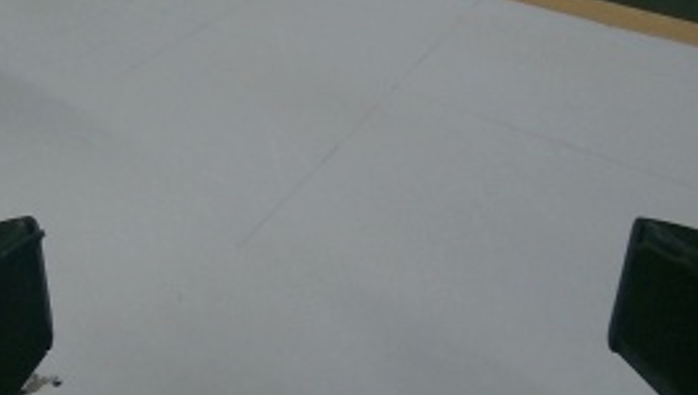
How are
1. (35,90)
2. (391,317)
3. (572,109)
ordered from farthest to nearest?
(572,109)
(35,90)
(391,317)

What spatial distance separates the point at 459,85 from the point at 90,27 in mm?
210

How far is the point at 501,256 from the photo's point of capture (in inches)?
8.68

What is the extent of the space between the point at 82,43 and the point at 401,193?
0.652 ft

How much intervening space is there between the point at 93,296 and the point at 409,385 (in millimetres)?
106

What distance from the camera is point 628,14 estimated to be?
0.426 metres

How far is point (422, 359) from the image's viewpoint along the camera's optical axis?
0.596 feet

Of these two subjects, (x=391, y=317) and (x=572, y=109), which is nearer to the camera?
(x=391, y=317)

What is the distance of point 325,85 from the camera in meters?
0.298

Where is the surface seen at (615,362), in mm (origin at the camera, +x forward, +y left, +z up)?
(192, -84, -53)

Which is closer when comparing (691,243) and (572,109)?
(691,243)

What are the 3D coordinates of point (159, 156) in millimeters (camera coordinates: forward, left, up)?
(239, 81, 18)

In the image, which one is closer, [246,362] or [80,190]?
[246,362]

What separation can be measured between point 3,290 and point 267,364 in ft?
0.363

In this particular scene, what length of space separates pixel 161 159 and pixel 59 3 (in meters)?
0.175

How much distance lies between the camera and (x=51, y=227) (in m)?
0.201

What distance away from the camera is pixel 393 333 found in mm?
187

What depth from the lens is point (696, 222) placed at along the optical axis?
0.821 feet

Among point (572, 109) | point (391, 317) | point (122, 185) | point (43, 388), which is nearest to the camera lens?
point (43, 388)

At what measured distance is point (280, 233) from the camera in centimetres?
21.4

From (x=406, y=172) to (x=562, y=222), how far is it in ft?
0.212

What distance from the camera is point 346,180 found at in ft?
0.794

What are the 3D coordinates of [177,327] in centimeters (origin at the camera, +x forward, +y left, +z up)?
(17.7, 5.5, -4.2)
